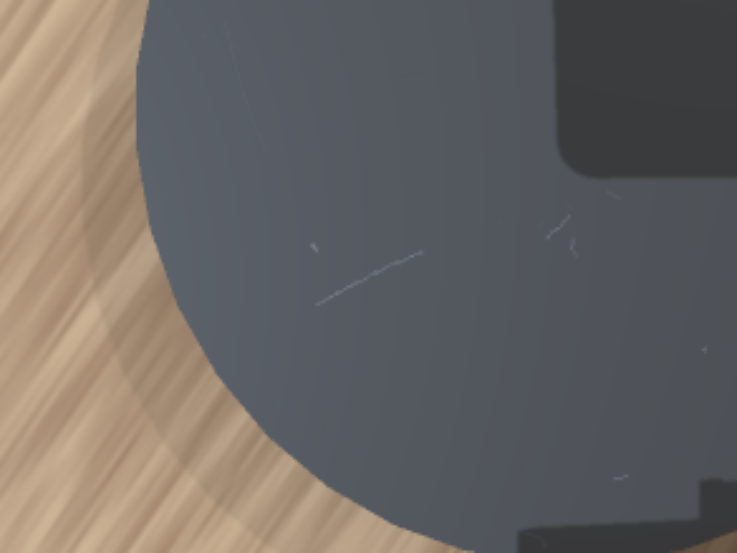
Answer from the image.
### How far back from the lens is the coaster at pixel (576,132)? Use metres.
0.144

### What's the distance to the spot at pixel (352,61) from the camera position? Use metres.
0.141

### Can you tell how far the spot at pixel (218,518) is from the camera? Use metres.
0.147

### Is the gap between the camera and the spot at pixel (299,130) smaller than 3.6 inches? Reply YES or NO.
NO

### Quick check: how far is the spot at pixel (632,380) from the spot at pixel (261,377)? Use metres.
0.039

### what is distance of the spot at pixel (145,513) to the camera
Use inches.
5.7

